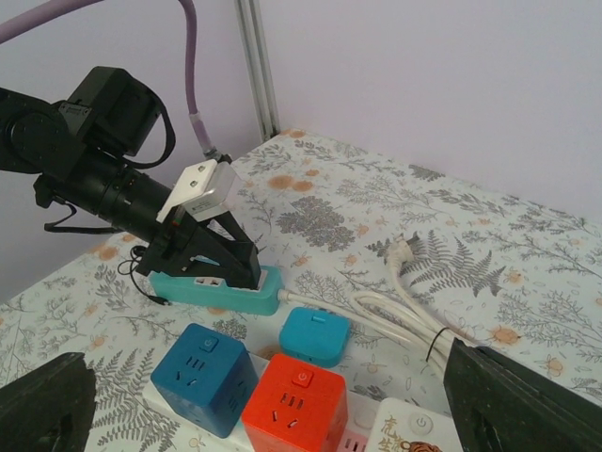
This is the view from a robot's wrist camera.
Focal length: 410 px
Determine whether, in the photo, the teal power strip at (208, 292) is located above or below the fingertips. Above.
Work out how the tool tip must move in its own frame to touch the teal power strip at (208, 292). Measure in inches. 3.2 inches left; 7.6 inches down; 12.4 inches forward.
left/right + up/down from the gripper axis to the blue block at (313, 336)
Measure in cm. 3.5 centimetres right; 19.9 centimetres down.
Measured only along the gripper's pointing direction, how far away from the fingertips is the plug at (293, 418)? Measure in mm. 121 millimetres.
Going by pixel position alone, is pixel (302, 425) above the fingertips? Nope.
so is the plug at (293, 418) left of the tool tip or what Nope.
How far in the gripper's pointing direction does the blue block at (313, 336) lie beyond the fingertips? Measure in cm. 25.0 centimetres.
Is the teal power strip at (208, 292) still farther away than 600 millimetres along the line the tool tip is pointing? Nope.
